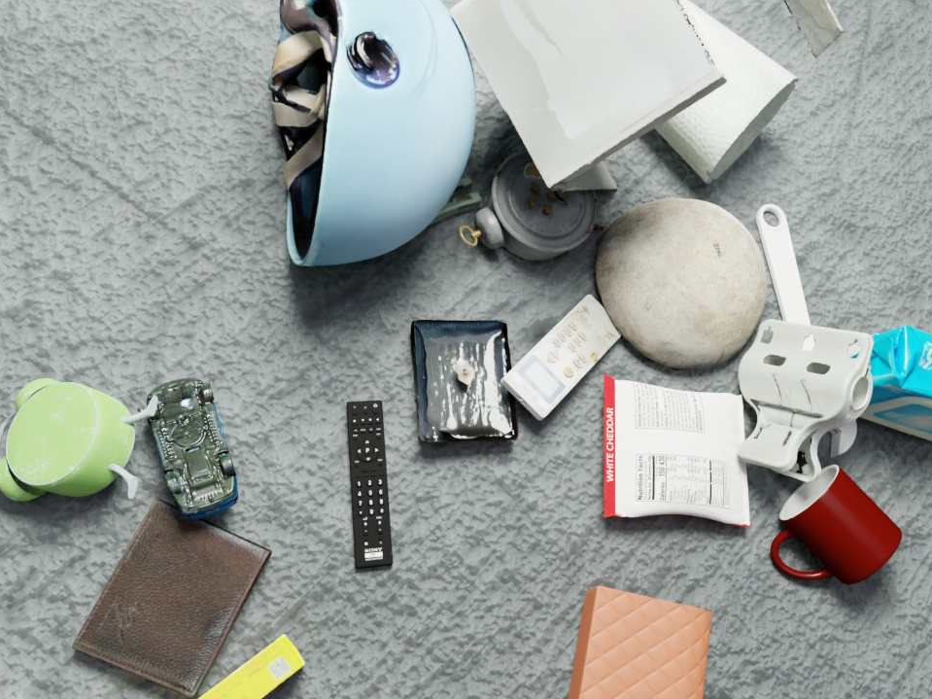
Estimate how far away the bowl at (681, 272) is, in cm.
85.2
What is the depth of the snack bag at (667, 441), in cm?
81.7
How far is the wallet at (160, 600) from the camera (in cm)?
67.6
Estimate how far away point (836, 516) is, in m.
0.786
